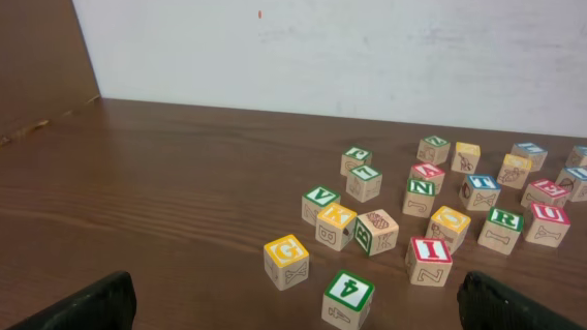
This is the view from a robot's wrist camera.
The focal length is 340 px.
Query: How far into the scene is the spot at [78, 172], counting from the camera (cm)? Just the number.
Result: 44.7
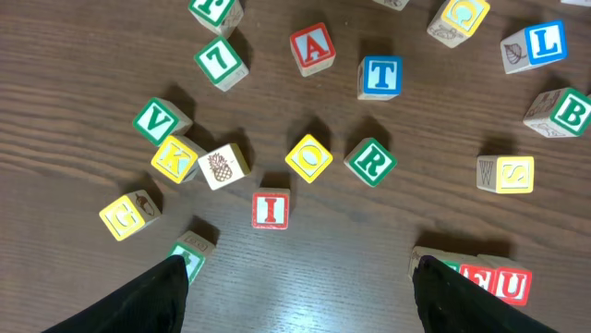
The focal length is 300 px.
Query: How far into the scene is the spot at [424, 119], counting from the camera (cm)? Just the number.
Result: 27.1
